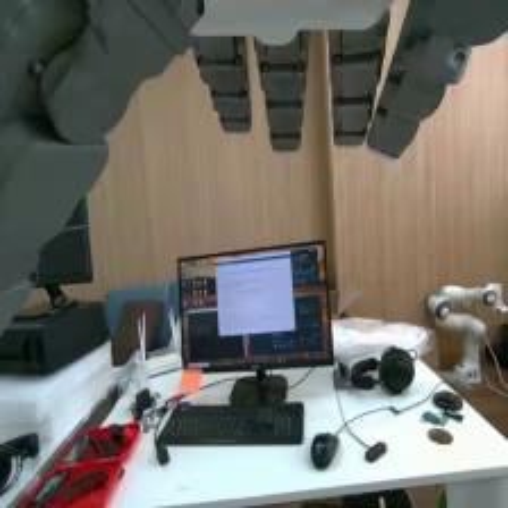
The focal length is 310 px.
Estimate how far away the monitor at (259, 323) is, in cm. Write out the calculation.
Real span ≈ 52.3 cm
Edge pixels: (183, 329), (330, 319)
Span in the image = √((330 - 183)² + (329 - 319)²) = 147 px
Distance from the camera = focal length · real span / span in the image = 310 · 52.3 / 147 = 110.3 cm
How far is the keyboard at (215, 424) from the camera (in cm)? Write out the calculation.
Real span ≈ 42.5 cm
Edge pixels: (168, 424), (302, 424)
Span in the image = 302 - 168 = 134 px
Distance from the camera = focal length · real span / span in the image = 310 · 42.5 / 134 = 98.3 cm
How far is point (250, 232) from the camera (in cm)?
266.7
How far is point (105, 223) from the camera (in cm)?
264.8
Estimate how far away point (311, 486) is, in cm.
72.6
